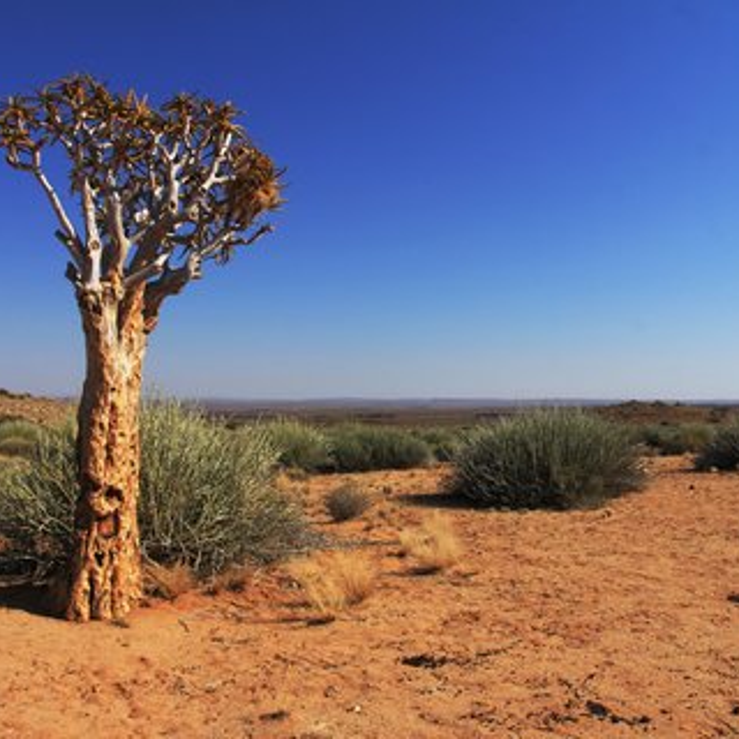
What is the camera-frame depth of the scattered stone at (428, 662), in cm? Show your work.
Opposite edges: (401, 660), (449, 662)
Real size across the line of sight ≈ 29.6 cm
Apparent size = √((449 - 401)² + (662 - 660)²) = 48 px
Focal length ≈ 810 px
Depth = focal length · real size / apparent size = 810 · 29.6 / 48 = 499.5 cm
